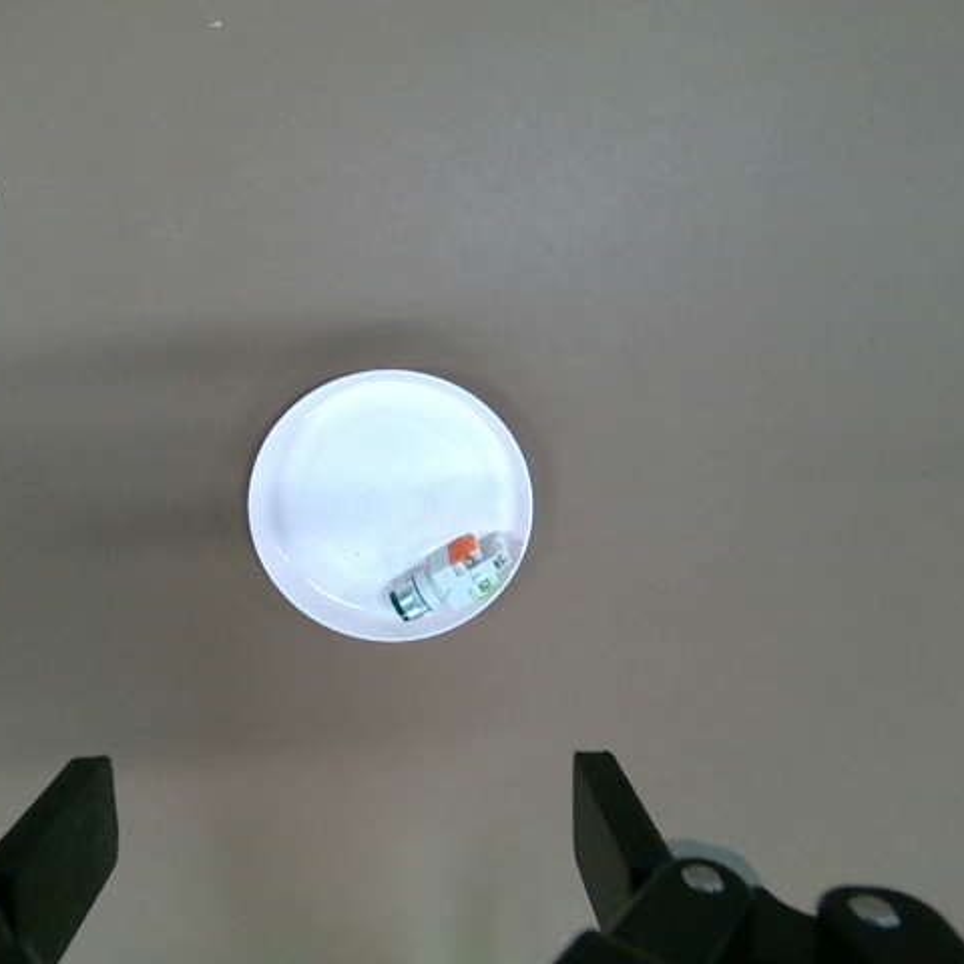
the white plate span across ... 184 millimetres
